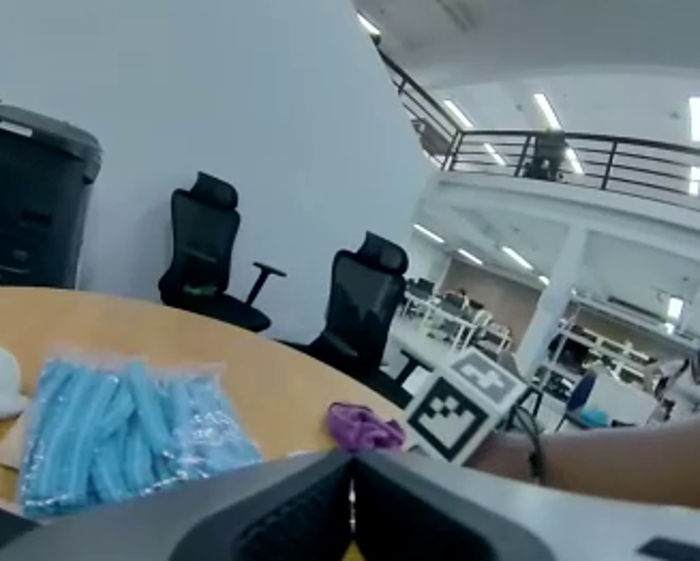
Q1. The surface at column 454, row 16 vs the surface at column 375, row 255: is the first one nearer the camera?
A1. No

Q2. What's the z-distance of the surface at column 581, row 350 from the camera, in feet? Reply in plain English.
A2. About 12.2 ft from the camera.

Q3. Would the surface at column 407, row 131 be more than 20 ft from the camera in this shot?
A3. No

